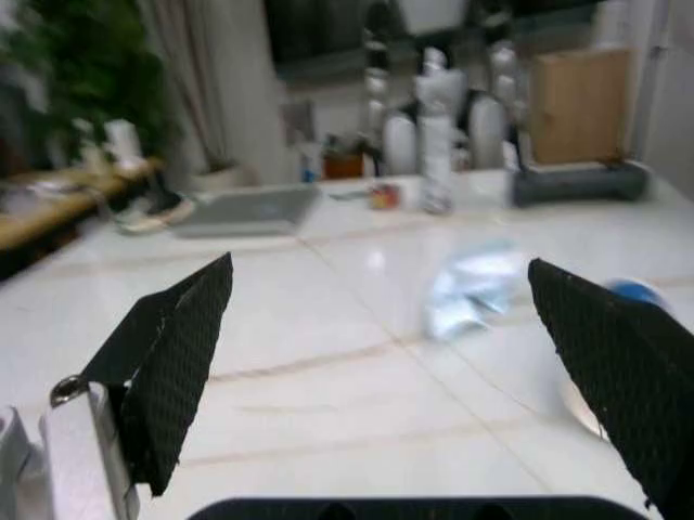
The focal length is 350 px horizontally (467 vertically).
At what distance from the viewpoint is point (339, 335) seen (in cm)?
45.9

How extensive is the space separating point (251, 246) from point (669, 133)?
6.137 feet

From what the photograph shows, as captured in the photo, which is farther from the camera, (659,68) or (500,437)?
(659,68)

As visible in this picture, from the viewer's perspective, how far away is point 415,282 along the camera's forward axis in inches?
20.56

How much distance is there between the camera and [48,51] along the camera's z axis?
2.252 m

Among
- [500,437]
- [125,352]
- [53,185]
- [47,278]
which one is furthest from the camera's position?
[53,185]

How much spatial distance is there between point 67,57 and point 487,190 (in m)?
2.798

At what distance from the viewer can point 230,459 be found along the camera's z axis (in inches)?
13.49

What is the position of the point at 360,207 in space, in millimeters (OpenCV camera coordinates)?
(37, -92, 780)

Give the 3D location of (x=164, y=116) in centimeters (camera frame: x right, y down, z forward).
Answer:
(-145.6, -89.2, 283.3)

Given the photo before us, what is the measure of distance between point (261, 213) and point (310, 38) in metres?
1.786

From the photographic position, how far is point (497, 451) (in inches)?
12.00

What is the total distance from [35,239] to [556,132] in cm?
236.9

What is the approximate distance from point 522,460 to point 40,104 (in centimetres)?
334.0

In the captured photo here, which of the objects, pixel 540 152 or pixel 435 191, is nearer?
pixel 435 191

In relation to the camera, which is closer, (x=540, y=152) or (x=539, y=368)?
(x=539, y=368)

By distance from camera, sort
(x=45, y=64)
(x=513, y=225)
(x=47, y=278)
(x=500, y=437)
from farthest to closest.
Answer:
(x=45, y=64)
(x=47, y=278)
(x=513, y=225)
(x=500, y=437)

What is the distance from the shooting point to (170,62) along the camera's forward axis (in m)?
2.423

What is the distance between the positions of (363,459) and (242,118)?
2.764 metres

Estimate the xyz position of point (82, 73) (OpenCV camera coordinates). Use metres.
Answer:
(-1.715, -0.937, 2.289)

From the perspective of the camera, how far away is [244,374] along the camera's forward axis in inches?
16.94

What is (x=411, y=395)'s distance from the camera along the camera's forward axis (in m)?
0.365

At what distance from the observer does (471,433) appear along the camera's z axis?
32.2 cm
